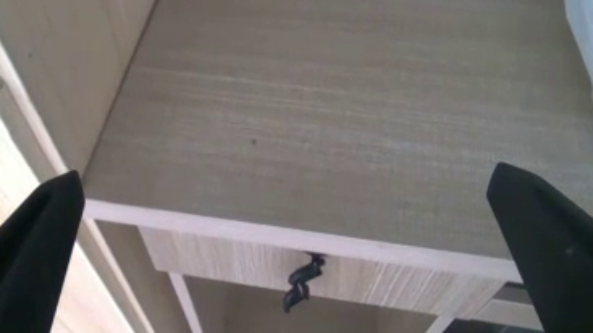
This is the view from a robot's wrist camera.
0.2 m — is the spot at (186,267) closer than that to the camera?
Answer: no
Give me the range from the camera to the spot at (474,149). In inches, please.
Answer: approximately 15.9 in
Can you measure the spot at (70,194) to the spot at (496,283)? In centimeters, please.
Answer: approximately 37.1 cm
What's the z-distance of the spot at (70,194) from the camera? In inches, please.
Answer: approximately 4.6 in
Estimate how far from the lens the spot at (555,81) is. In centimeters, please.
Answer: approximately 44.9 cm
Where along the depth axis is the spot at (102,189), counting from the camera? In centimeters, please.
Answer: approximately 36.7 cm
